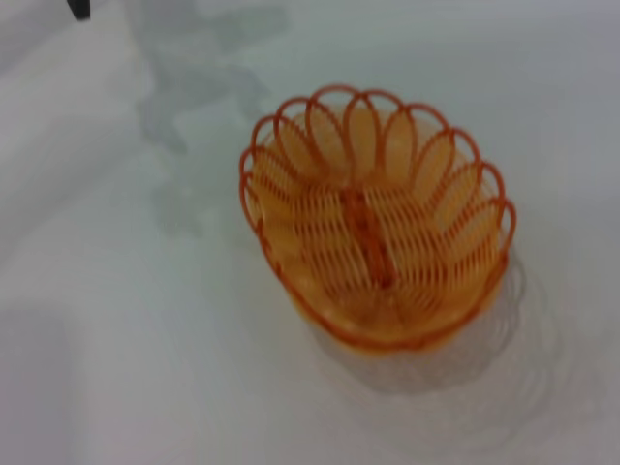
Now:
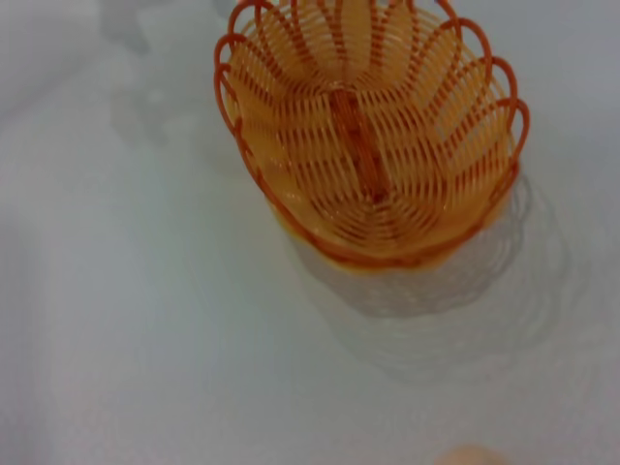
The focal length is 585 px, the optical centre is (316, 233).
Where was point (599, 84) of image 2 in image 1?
[585, 175]
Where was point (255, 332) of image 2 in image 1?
[277, 410]
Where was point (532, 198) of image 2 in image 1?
[526, 281]
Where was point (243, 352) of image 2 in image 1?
[267, 428]
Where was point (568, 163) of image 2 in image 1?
[558, 248]
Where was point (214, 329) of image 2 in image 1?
[240, 407]
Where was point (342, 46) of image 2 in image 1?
[350, 150]
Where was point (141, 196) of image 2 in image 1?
[175, 283]
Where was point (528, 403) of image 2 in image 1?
out of view
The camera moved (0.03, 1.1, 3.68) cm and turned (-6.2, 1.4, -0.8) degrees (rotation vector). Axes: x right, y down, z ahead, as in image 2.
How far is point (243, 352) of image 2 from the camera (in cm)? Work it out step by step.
Same point in image 1: (267, 428)
Lens distortion: small
Corrected for the turn = (267, 428) rotated by (6.2, -1.4, 0.8) degrees = (252, 359)
Parallax in x = 252 - 243 = 9 px, too small to triangulate
Depth by eye ≈ 26.9 cm
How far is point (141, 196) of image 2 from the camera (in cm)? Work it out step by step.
Same point in image 1: (175, 283)
Lens distortion: small
Corrected for the turn = (175, 283) rotated by (6.2, -1.4, 0.8) degrees = (160, 218)
Parallax in y = 218 - 196 = 22 px
Pixels from centre = 218 - 233 = -15 px
Depth = (focal length · move down - pixels from centre · move ahead) / parallax = (585 · 1.1 - (-15) · 3.68) / 22 = (643.5 - (-55.2)) / 22 = 698.7 / 22 = 31.8 cm
